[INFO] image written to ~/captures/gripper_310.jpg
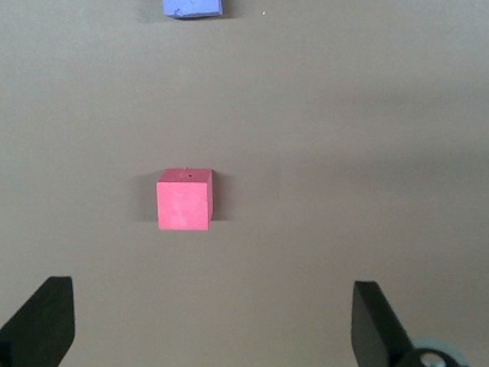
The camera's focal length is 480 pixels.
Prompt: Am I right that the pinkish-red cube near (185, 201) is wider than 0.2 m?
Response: no

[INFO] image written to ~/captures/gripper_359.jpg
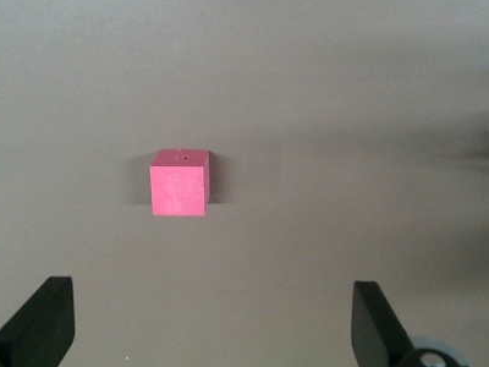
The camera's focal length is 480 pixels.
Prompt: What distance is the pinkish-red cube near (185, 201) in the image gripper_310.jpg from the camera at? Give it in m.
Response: 0.559 m

